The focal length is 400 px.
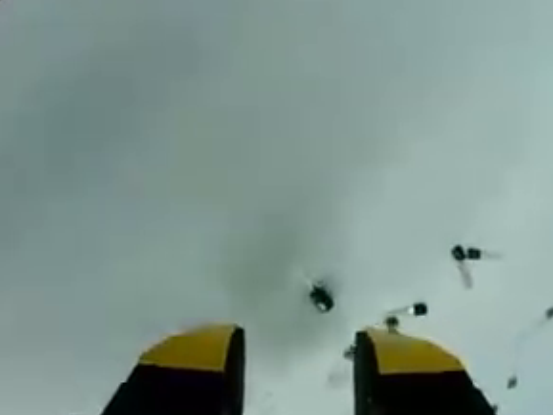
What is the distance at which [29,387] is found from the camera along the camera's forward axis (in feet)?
0.49

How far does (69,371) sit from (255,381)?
8.0 centimetres

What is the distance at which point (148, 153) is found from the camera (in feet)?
0.47

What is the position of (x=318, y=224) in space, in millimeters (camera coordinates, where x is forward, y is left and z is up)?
(144, -15, -6)

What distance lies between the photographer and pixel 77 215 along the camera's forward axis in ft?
0.47

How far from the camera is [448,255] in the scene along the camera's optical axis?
0.14m

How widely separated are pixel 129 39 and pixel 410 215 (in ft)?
0.41

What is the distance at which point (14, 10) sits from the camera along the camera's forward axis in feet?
0.45

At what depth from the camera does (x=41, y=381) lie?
0.493 feet

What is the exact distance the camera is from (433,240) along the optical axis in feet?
0.48

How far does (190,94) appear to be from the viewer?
14.1cm

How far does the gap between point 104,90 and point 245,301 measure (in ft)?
0.31

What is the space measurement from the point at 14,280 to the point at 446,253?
0.18m

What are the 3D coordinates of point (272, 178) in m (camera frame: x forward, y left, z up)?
(0.143, 0.001, 0.010)

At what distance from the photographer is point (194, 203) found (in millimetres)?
144

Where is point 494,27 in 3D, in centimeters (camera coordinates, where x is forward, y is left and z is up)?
(13.9, -9.2, 7.2)

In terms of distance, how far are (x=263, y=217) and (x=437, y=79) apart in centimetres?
8.4

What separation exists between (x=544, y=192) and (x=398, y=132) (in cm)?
7.2
